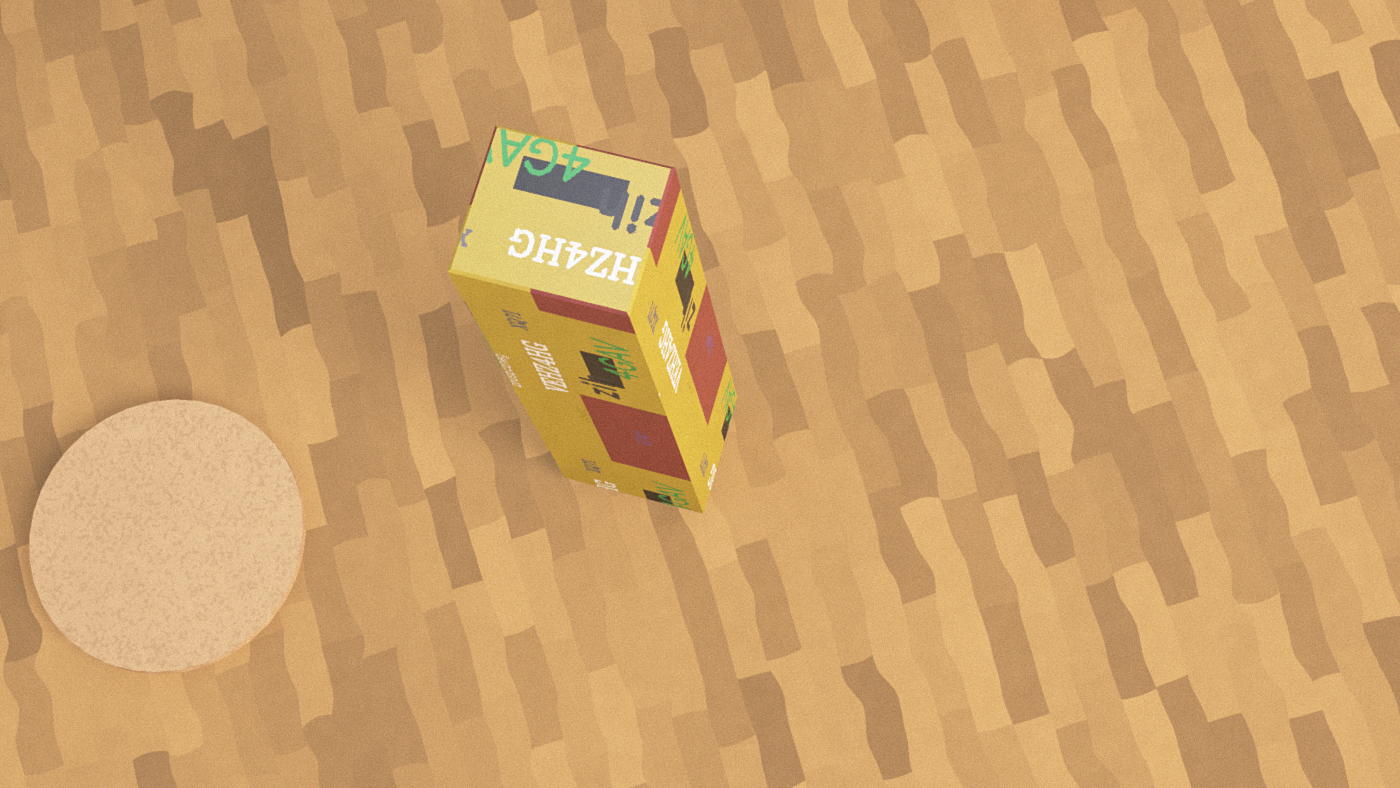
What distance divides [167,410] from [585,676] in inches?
6.28

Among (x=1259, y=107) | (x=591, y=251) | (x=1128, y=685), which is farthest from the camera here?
(x=1259, y=107)

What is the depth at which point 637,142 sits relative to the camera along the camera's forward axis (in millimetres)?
799

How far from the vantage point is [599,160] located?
1.930ft

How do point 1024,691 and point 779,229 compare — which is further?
point 779,229

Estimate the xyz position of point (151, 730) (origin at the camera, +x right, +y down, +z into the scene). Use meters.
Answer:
(-0.168, 0.103, 0.758)

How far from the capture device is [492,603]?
76.0 cm

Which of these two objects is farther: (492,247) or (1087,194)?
(1087,194)

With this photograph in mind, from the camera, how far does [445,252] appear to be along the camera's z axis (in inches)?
31.28

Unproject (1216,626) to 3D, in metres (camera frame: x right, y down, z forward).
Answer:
(0.154, 0.069, 0.738)

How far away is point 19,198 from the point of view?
814 millimetres

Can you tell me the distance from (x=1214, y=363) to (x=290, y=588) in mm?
293

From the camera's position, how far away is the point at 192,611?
76.4 cm

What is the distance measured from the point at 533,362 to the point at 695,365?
0.187ft

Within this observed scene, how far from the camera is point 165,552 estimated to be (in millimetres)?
770

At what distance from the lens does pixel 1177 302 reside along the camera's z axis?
30.21 inches

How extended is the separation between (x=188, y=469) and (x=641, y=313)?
0.792ft
